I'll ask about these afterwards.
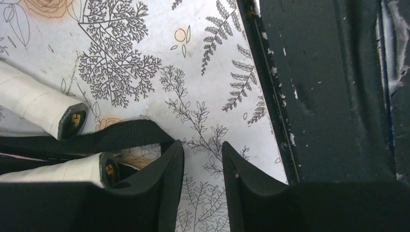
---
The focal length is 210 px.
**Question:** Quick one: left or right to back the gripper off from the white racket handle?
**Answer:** right

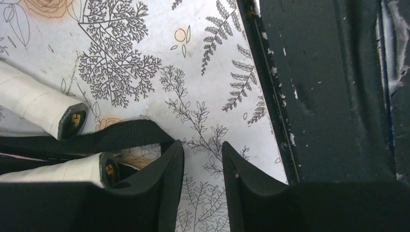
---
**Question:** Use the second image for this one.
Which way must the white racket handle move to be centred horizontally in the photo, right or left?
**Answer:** right

